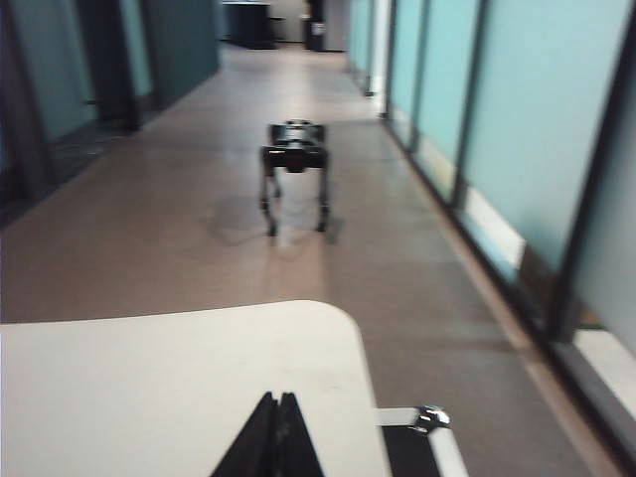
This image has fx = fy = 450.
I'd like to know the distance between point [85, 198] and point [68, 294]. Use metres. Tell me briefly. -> 0.88 meters
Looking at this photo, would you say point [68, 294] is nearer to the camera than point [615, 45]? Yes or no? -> no
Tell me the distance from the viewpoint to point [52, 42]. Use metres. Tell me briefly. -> I'd estimate 2.32 meters.
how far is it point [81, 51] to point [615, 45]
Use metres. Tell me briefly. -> Close to 2.65 meters.
